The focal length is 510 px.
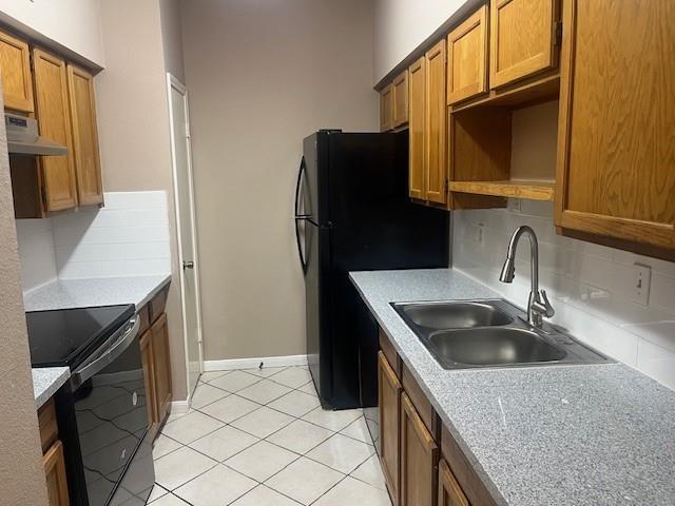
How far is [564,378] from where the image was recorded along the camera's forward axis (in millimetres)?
1444

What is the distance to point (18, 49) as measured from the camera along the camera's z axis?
2.11 meters

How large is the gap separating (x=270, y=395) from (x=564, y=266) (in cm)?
226

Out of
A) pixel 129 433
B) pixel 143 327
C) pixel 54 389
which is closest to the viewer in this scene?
pixel 54 389

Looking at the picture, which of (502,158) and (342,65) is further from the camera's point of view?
(342,65)

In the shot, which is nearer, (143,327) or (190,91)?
(143,327)

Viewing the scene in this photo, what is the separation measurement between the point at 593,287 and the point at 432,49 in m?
1.32

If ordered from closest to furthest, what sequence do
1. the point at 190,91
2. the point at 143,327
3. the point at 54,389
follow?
the point at 54,389 → the point at 143,327 → the point at 190,91

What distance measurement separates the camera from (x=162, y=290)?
3021 mm

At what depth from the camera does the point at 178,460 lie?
8.80ft

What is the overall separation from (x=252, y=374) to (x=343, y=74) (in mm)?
2313

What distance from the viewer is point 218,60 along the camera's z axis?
3.55 m

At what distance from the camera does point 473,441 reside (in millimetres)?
1130

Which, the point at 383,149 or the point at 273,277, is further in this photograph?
the point at 273,277

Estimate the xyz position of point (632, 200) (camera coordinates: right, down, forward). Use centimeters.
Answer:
(60, -11, 103)

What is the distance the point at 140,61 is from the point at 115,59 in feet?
0.47

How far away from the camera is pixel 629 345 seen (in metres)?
1.49

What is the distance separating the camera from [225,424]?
307cm

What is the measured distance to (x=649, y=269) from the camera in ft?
4.58

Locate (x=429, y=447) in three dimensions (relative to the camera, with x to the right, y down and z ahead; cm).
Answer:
(27, 56, 147)

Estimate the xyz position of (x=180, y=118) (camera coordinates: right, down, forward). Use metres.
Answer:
(-1.03, -0.88, 3.33)

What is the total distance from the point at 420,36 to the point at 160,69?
4.87 feet

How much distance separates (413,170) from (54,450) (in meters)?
2.01
